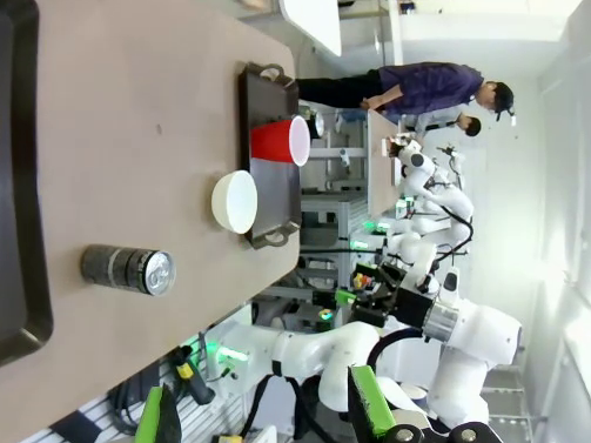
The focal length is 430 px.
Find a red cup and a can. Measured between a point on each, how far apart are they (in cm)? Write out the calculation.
Red cup: pixel (282, 141), depth ≈ 94.0 cm
Can: pixel (146, 270), depth ≈ 49.9 cm
Difference in the image plane ≈ 32.8 cm
Depth difference = 94.0 − 49.9 = 44.1 cm
Distance = √(difference in the image plane² + depth difference²) = √(32.8² + 44.1²) = 55.0 cm
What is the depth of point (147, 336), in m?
0.708
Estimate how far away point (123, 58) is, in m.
0.602
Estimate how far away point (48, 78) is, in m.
0.470
